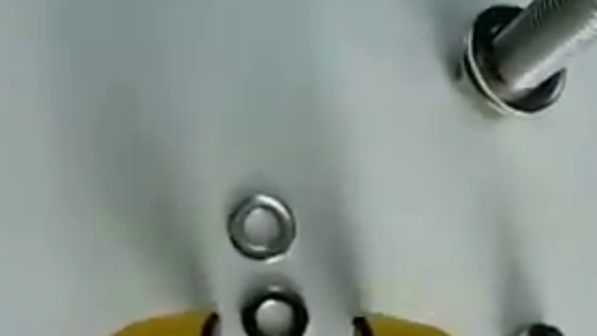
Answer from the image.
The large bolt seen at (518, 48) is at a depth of 10.7 centimetres.
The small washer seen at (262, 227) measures 1.9 centimetres across.
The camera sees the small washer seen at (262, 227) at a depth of 12.9 centimetres.
